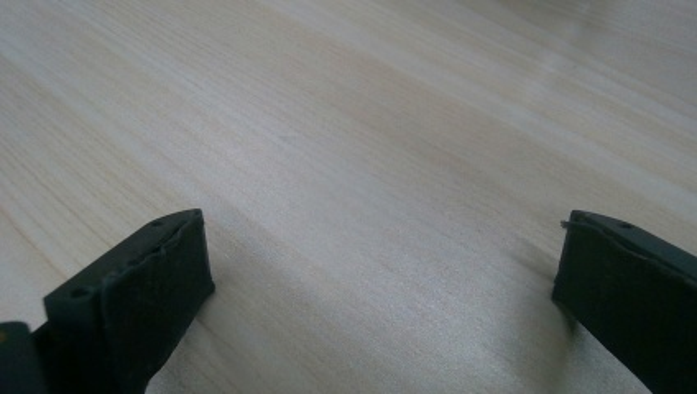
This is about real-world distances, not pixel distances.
The distance from pixel column 620, row 45 to pixel column 268, row 110 is 13.9 centimeters.
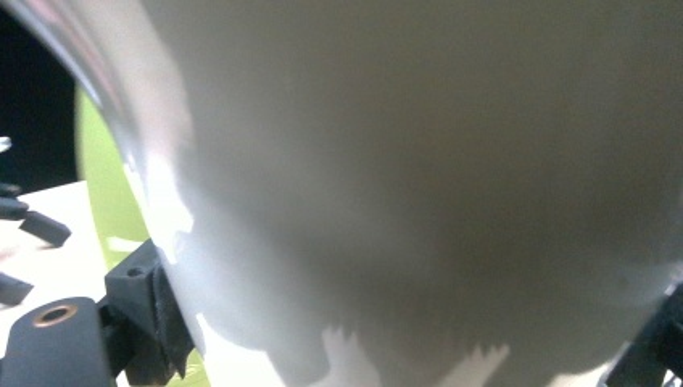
The distance from pixel column 60, row 260 to pixel column 28, row 299 is 5.2 centimeters.
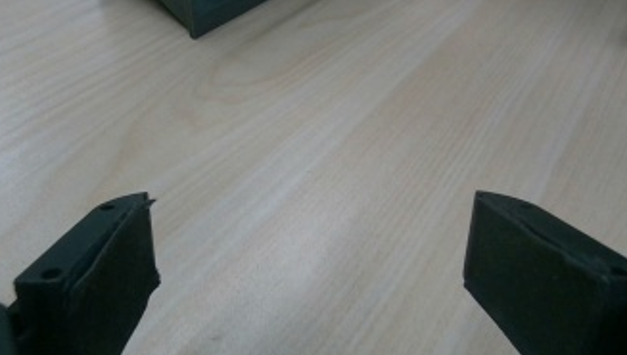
The distance from pixel column 612, row 315 to pixel column 292, row 10 is 23.5 centimeters.
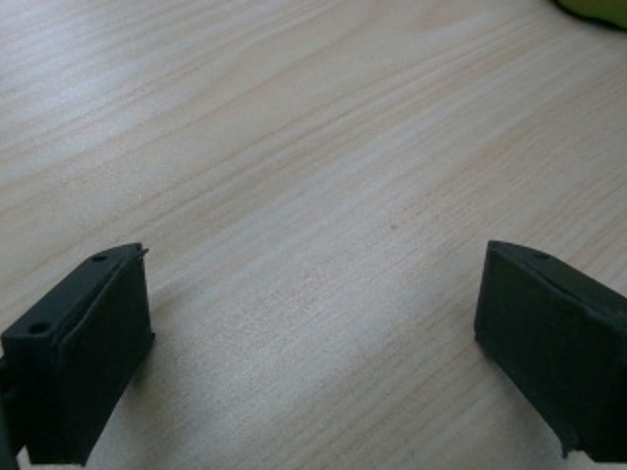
The distance from pixel column 522, row 220 to pixel column 561, row 420 is 6.5 centimeters.
